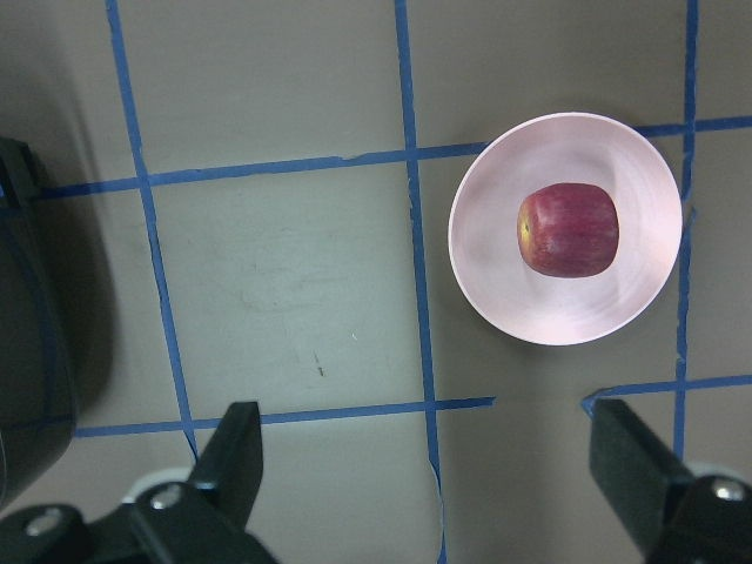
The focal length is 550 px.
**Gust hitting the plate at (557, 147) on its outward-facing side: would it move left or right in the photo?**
left

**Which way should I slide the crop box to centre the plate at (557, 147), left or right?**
right

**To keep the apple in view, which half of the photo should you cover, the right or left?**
left

